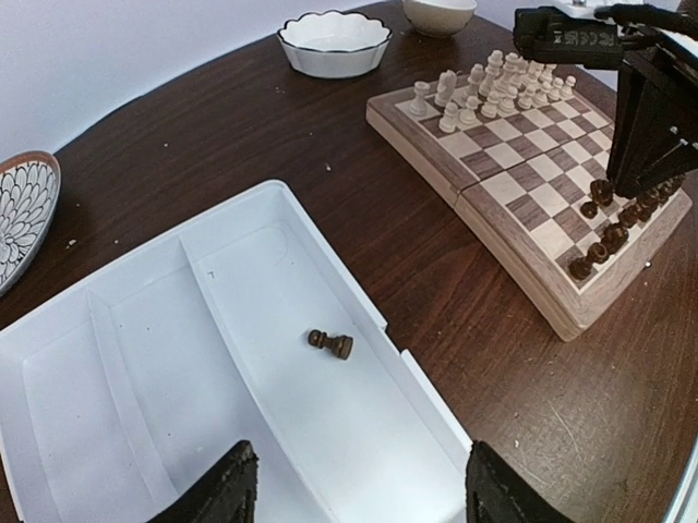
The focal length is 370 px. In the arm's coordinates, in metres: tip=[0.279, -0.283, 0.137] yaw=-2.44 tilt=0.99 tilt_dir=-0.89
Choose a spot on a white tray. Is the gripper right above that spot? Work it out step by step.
White tray: at (172, 356)
Going straight down, the gripper lands at: (355, 472)
Gap right in the picture ≈ -0.124 m
Gap up in the picture ≈ 0.064 m
Picture right, in the arm's axes = (cos(yaw), sin(yaw)) = (cos(-2.44), sin(-2.44)) = (-0.764, -0.645)
Picture up, in the arm's axes = (-sin(yaw), cos(yaw)) = (0.645, -0.764)
Move = gap right × picture right + gap up × picture up = -0.124 × (-0.764, -0.645) + 0.064 × (0.645, -0.764) = (0.136, 0.031) m
Goal = tip + move = (0.279, -0.283) + (0.136, 0.031) = (0.415, -0.252) m
Length of the move = √(0.136² + 0.031²) = 0.139 m
Lined up (within 0.02 m)? 0.139 ≥ 0.02, so no
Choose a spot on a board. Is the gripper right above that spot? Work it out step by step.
Board: at (515, 173)
Going straight down, the gripper lands at: (355, 472)
Gap right in the picture ≈ 0.136 m
Gap up in the picture ≈ 0.227 m
Picture right, in the arm's axes = (cos(yaw), sin(yaw)) = (cos(-2.44), sin(-2.44)) = (-0.764, -0.645)
Picture up, in the arm's axes = (-sin(yaw), cos(yaw)) = (0.645, -0.764)
Move = gap right × picture right + gap up × picture up = 0.136 × (-0.764, -0.645) + 0.227 × (0.645, -0.764) = (0.043, -0.261) m
Goal = tip + move = (0.279, -0.283) + (0.043, -0.261) = (0.322, -0.544) m
Length of the move = √(0.043² + (-0.261)²) = 0.265 m
Lined up (within 0.02 m)? 0.265 ≥ 0.02, so no
